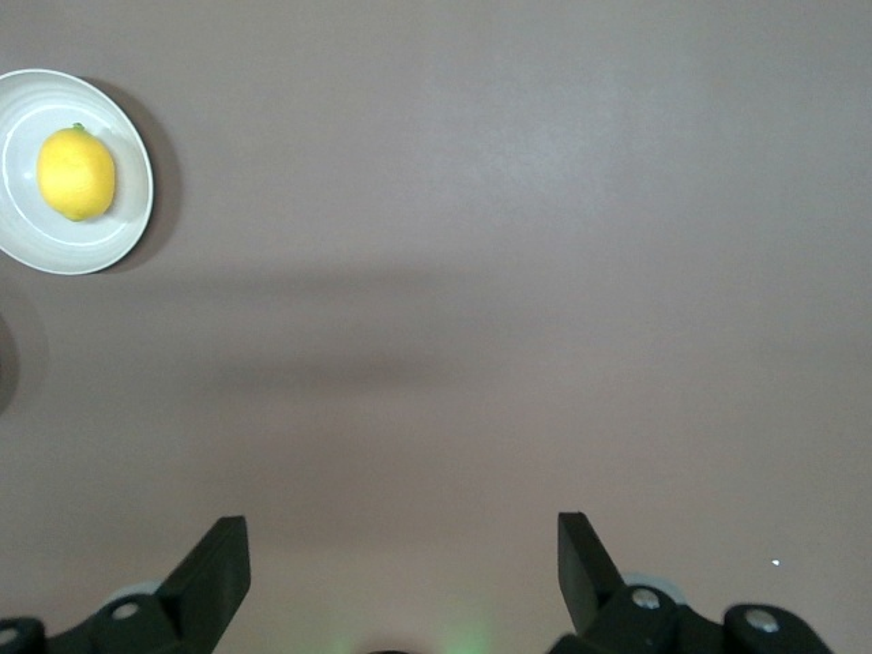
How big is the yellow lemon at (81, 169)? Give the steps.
Real size ≈ 7.5 cm
Edges: (47, 204), (105, 146)
Size in the image = sqrt((105 - 47)^2 + (204 - 146)^2) = 82 px
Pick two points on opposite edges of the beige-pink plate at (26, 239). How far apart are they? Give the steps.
Real size ≈ 19.3 cm
Edges: (77, 78), (77, 274)
Size in the image = 274 - 78 = 196 px
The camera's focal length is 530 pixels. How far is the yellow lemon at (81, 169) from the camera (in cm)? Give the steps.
Depth = focal length * real size / size in the image = 530 * 7.5 / 82 = 48.5 cm
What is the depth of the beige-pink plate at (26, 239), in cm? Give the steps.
Depth = focal length * real size / size in the image = 530 * 19.3 / 196 = 52.2 cm
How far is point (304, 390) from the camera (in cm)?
59.0
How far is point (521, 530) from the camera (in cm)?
61.8
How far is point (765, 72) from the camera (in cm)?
50.8
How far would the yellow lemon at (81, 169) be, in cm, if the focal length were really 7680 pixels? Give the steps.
Depth = focal length * real size / size in the image = 7680 * 7.5 / 82 = 702.4 cm
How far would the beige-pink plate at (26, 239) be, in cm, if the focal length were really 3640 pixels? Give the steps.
Depth = focal length * real size / size in the image = 3640 * 19.3 / 196 = 358.4 cm
